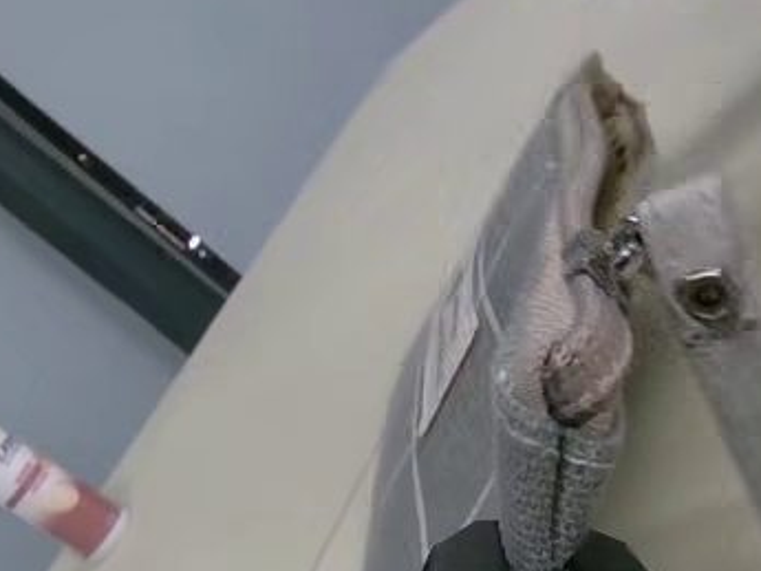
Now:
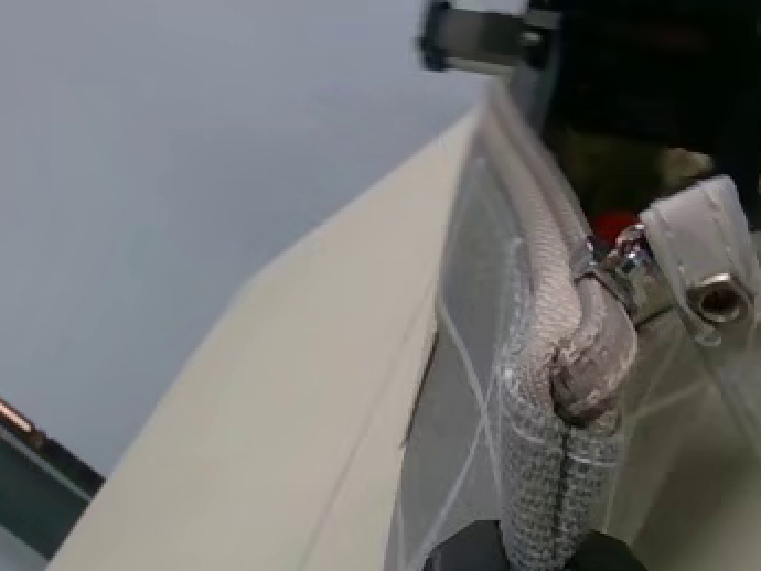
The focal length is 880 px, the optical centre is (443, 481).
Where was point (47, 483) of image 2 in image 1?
[187, 279]
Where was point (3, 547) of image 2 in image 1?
[146, 341]
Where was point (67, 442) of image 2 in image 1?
[205, 238]
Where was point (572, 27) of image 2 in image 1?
out of view
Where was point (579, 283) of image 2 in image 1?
on the gripper
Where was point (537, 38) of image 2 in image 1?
out of view
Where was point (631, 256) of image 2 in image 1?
on the gripper
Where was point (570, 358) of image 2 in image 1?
moved
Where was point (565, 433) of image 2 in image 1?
moved
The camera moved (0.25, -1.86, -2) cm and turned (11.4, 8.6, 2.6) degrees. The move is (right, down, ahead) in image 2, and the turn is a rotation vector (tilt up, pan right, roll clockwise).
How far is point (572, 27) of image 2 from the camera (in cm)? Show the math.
Match in image 1: out of view, so can't triangulate
Depth ≈ 15.4 cm
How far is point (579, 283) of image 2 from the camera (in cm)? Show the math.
Match in image 1: it moves with the camera, so can't triangulate
Depth ≈ 8.7 cm
